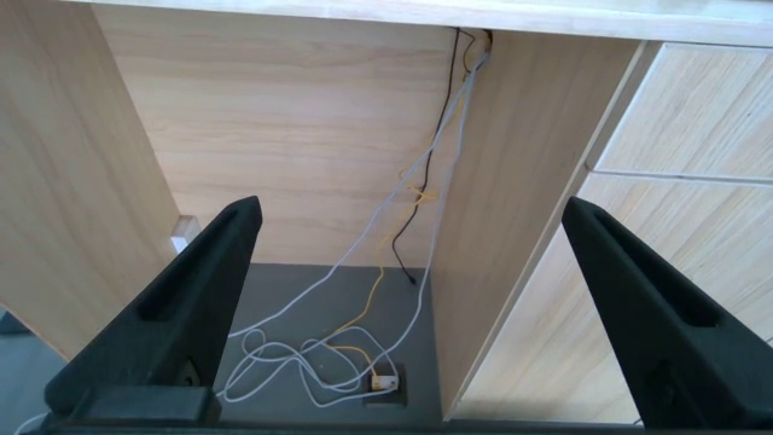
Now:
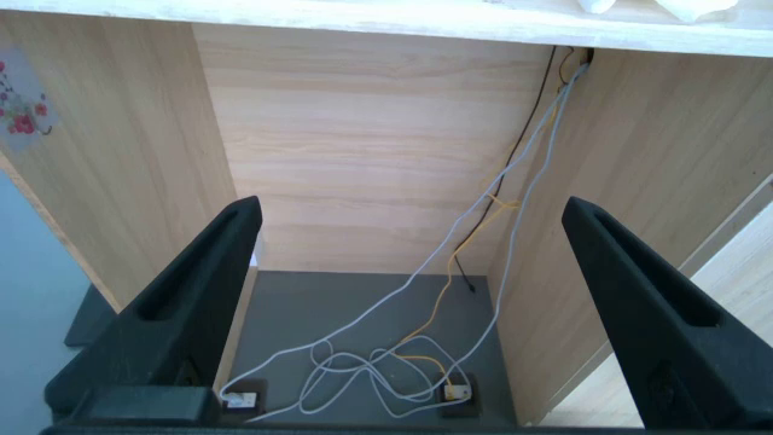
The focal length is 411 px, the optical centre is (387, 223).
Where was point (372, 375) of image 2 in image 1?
[301, 364]
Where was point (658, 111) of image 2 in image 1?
[525, 97]
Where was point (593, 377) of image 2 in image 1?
[486, 365]
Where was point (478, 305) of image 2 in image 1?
[416, 297]
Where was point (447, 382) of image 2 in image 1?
[372, 372]
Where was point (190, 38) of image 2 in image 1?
[92, 25]
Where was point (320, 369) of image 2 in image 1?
[250, 358]
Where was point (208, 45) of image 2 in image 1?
[114, 32]
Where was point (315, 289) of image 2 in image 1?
[255, 279]
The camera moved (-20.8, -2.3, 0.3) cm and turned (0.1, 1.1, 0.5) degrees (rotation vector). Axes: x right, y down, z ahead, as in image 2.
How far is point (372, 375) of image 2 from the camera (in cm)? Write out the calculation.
In image 1: (301, 364)
Lens distortion: small
Without the rotation = (301, 364) rotated by (-0.1, -1.1, -0.5) degrees = (294, 366)
Shift in x = 294 - 372 = -78 px
Pixels from centre = 294 - 387 = -93 px
Depth = (focal length * move right - pixels from centre * move ahead) / shift = (411 * (-20.8) - (-93) * 0.3) / (-78) = (-8548.8 - (-27.9)) / (-78) = -8520.9 / (-78) = 109.2 cm
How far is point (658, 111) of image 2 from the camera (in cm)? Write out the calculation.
In image 1: (525, 97)
Lens distortion: small
Without the rotation = (525, 97) rotated by (-0.1, -1.1, -0.5) degrees = (515, 97)
Shift in x = 515 - 658 = -143 px
Pixels from centre = 515 - 387 = 128 px
Depth = (focal length * move right - pixels from centre * move ahead) / shift = (411 * (-20.8) - 128 * 0.3) / (-143) = (-8548.8 - 38.4) / (-143) = -8587.2 / (-143) = 60.1 cm
